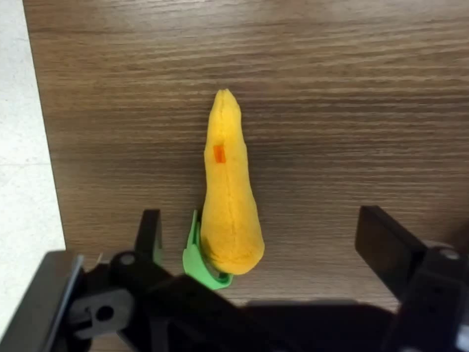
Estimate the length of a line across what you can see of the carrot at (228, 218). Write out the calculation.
Real span ≈ 9.2 cm
Edge pixels: (210, 113), (238, 275)
Apparent span = √((238 - 210)² + (275 - 113)²) = 164 px
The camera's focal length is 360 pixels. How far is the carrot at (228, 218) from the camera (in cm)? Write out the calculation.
Distance = focal length × real span / apparent span = 360 × 9.2 / 164 = 20.2 cm
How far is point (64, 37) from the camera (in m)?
0.238
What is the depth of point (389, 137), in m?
0.238
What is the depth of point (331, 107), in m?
0.235
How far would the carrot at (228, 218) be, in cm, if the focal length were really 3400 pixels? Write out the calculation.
Distance = focal length × real span / apparent span = 3400 × 9.2 / 164 = 190.7 cm
